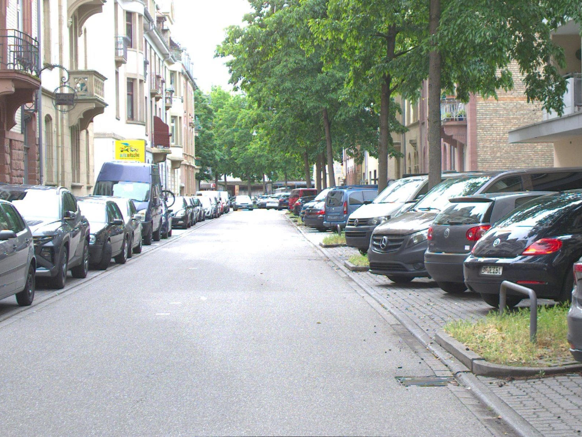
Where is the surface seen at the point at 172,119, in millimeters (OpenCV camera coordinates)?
(-7364, -6078, 77320)

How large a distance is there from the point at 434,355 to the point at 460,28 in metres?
14.1

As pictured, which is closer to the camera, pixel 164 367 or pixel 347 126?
pixel 164 367

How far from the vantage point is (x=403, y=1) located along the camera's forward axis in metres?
31.8

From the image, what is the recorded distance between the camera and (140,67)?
60986 millimetres

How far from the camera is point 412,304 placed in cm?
1713

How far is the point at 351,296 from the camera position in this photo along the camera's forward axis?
1856 centimetres

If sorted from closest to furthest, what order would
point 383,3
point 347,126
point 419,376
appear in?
point 419,376, point 383,3, point 347,126

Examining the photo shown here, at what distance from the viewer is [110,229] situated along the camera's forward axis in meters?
25.4

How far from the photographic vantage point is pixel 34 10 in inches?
1369

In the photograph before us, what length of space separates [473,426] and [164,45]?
2766 inches

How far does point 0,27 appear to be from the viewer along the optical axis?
30430 mm

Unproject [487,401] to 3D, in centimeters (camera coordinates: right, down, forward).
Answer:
(150, 139, 950)

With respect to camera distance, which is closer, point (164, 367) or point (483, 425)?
point (483, 425)

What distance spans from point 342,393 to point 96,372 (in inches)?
91.1

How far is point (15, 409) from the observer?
28.7 feet

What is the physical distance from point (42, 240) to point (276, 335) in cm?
709

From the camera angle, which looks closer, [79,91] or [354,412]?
[354,412]

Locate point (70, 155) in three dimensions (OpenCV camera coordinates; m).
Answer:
(-7.11, -2.01, 40.11)

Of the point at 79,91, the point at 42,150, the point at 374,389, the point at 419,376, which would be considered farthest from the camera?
the point at 79,91

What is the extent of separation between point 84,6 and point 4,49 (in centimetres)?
1158

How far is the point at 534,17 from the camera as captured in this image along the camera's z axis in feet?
86.8

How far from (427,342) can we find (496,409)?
4.07 metres
